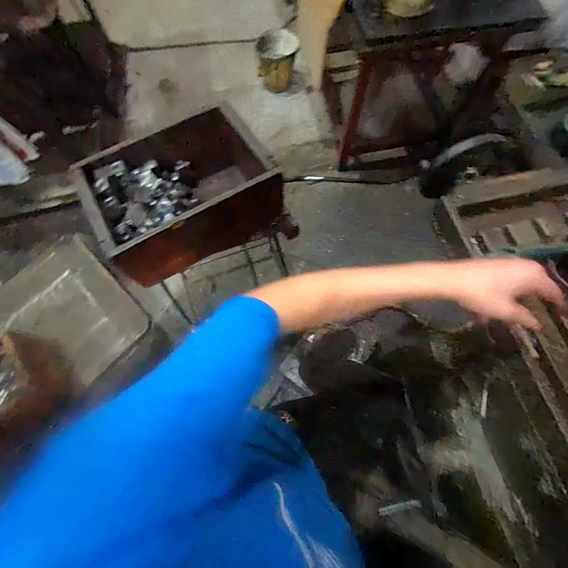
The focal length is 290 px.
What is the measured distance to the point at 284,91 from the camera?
1804mm

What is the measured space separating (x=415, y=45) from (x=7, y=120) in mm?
1705

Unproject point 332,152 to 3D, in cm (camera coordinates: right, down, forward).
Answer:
(25.3, -71.0, 159.3)

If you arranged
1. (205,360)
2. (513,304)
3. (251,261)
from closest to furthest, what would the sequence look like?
(205,360)
(513,304)
(251,261)

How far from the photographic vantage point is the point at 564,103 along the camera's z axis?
3.619 ft

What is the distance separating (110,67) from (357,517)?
2628 mm

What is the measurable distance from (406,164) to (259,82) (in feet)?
3.392

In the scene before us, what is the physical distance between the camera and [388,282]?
336mm

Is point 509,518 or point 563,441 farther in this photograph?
point 509,518

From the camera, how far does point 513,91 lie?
46.98 inches

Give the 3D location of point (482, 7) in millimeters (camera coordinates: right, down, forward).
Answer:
(714, -1000, 1101)

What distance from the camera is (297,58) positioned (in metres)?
1.680

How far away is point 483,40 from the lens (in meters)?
1.164

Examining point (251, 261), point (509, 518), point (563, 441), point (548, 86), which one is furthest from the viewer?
point (548, 86)

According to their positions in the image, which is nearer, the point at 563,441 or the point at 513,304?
the point at 513,304

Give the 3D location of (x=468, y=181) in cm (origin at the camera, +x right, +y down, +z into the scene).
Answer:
(34.7, -19.5, 57.6)

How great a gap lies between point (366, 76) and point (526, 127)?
0.674 m

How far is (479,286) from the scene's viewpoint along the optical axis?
31.5 cm

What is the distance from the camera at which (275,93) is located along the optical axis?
180.7 centimetres

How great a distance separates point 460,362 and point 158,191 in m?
0.691

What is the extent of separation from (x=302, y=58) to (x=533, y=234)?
67.86 inches

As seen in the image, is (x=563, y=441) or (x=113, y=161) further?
(x=113, y=161)

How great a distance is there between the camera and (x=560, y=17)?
1357mm
